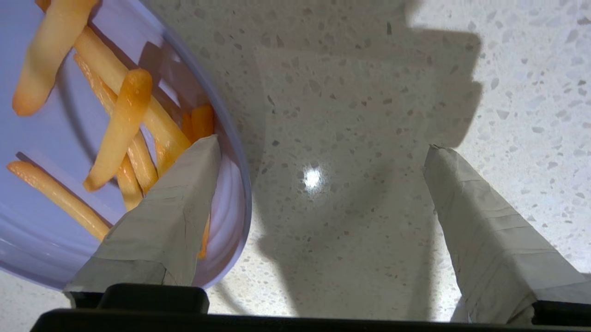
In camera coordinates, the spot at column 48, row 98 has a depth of 14.1 centimeters.
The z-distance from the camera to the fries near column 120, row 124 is 12.3 centimeters.
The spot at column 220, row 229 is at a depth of 16.3 centimeters.
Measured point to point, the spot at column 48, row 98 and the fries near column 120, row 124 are 5.0 centimeters apart.
